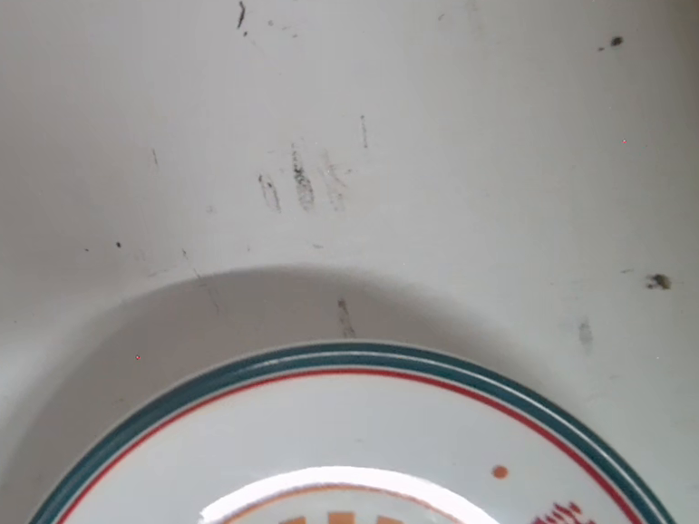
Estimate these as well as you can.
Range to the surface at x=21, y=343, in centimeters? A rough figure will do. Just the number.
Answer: 14
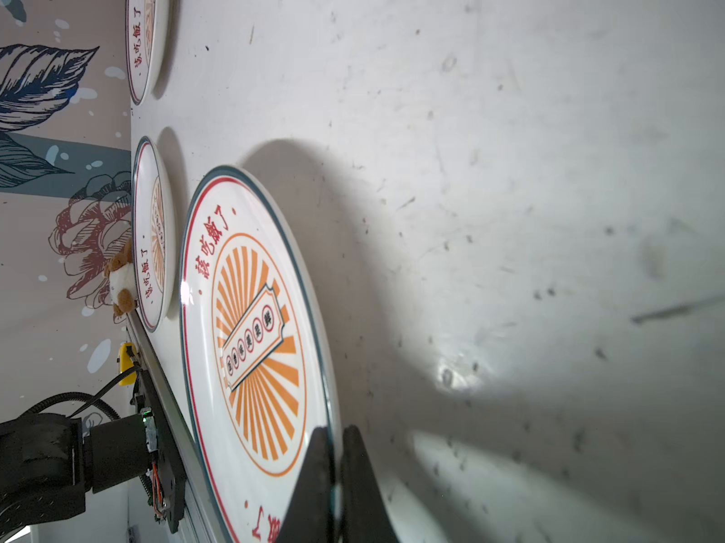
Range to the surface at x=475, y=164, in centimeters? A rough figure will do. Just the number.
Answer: 7
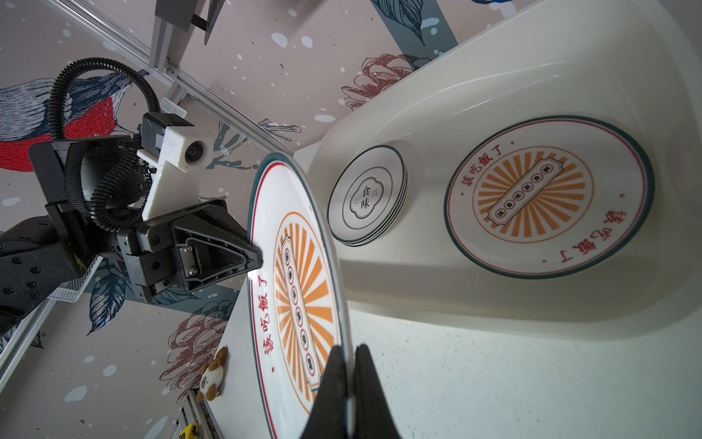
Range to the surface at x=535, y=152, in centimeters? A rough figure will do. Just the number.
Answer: 29
